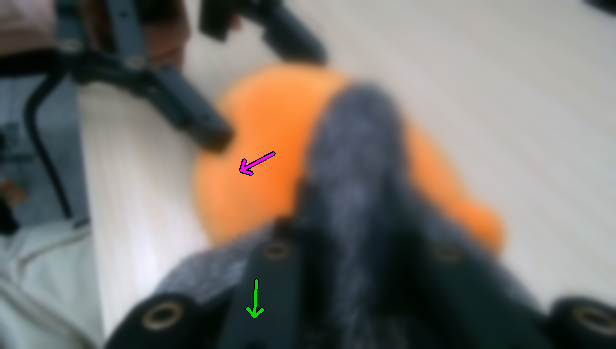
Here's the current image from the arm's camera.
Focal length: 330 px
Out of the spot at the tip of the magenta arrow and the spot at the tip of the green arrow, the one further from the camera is the spot at the tip of the magenta arrow.
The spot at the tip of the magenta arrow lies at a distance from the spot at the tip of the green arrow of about 7.8 centimetres.
